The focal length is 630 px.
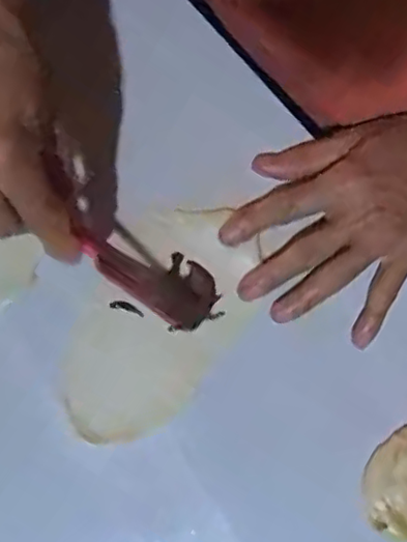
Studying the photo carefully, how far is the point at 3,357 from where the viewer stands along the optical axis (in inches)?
17.80

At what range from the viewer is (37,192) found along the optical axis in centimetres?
31.4

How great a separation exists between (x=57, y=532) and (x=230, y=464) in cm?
12.4

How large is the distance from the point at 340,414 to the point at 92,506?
18.2 cm

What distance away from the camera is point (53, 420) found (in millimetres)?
455

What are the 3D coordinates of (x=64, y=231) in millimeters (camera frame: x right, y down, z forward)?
(-71, -20, 331)

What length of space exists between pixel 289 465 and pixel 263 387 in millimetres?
60

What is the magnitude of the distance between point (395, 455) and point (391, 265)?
4.43 inches

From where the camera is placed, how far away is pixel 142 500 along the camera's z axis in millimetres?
438

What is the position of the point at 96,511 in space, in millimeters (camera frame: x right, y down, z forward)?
(-73, 165, 437)

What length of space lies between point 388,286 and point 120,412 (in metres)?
0.178

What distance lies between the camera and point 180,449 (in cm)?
45.1

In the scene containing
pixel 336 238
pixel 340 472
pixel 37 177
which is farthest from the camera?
pixel 340 472

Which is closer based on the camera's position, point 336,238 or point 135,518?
point 336,238

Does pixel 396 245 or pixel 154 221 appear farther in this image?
pixel 154 221

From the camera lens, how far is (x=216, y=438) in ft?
1.474

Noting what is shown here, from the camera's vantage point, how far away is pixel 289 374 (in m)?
0.453

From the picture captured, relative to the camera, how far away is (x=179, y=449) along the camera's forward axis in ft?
1.479

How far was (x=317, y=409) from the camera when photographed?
1.425 feet

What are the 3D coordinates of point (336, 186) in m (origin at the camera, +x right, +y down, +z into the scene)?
(0.078, -0.050, 0.366)

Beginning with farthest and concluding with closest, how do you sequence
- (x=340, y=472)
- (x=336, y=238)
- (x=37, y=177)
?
(x=340, y=472) → (x=336, y=238) → (x=37, y=177)

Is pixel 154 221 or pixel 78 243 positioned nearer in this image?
pixel 78 243

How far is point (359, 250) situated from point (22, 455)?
0.270m
